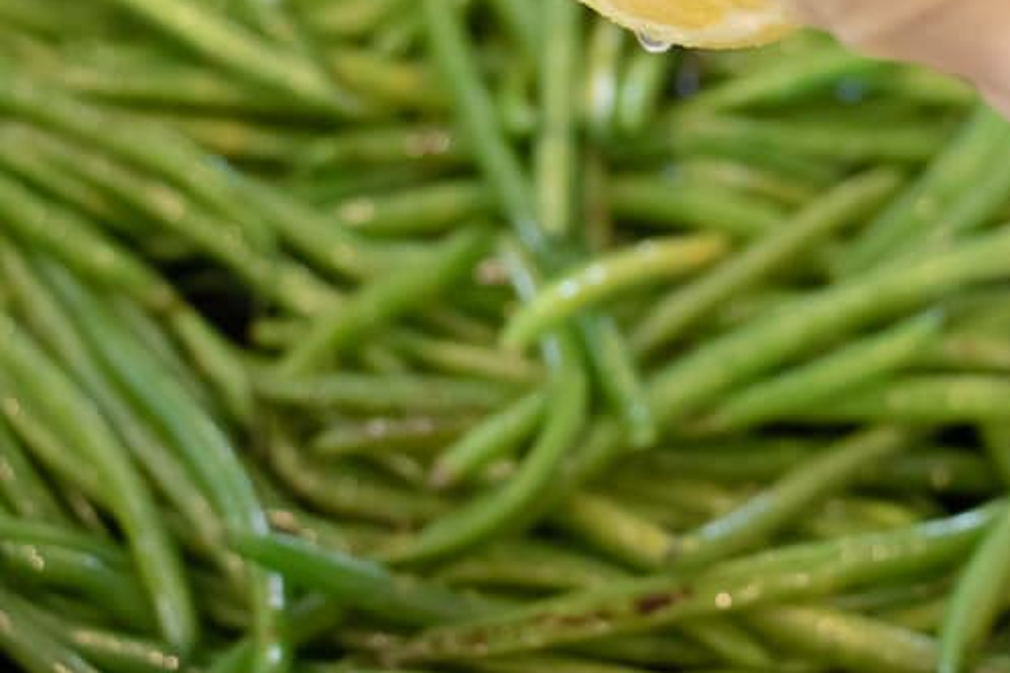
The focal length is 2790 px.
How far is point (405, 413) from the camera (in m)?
0.509
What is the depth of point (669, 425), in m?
0.504
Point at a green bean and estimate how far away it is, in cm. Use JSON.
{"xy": [712, 588], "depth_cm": 47.7}
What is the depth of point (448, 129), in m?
0.562
